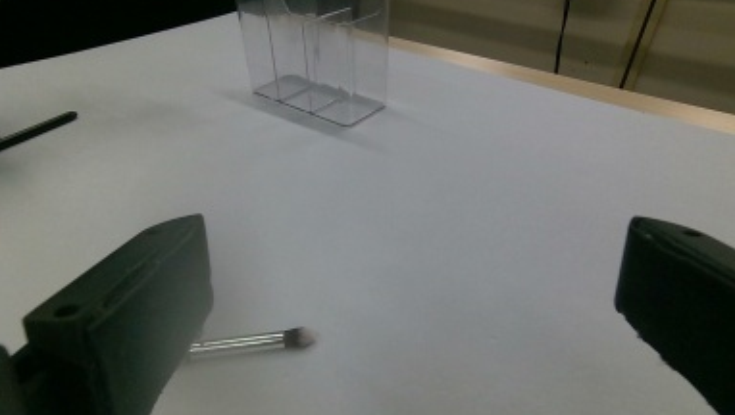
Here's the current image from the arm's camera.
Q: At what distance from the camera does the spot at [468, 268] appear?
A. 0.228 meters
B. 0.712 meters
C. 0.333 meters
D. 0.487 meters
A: A.
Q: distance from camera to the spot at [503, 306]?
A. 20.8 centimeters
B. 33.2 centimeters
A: A.
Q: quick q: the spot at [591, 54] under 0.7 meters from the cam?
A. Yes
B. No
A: B.
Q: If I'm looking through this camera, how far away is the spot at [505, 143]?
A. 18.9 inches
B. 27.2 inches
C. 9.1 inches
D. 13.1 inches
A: D.
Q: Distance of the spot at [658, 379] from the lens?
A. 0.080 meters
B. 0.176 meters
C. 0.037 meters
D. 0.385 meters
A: B.
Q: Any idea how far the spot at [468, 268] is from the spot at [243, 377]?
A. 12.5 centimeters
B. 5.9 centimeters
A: A.
